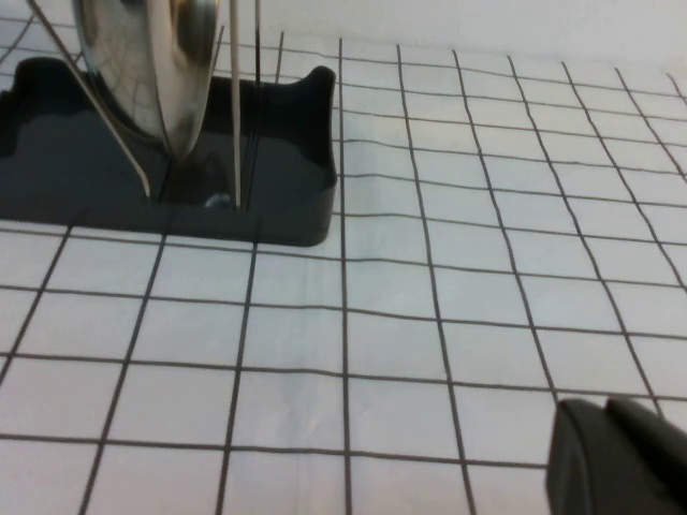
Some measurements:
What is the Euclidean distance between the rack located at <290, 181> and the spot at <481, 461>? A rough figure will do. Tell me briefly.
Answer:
The distance is about 0.21 metres.
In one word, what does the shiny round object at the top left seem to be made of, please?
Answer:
Metal
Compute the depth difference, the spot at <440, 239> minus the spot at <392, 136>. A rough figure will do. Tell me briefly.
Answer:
Just about -0.08 metres.
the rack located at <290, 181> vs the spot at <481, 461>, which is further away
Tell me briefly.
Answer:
It would be the rack located at <290, 181>.
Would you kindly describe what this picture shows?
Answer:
A dark tray holding a shiny round object and some thin upright rods sits on a white surface marked with a grid, with part of a dark gripper at the lower right.
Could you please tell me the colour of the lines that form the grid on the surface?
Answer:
Black or dark grey
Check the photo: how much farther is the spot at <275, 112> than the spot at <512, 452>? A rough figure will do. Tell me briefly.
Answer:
Roughly 0.16 metres.
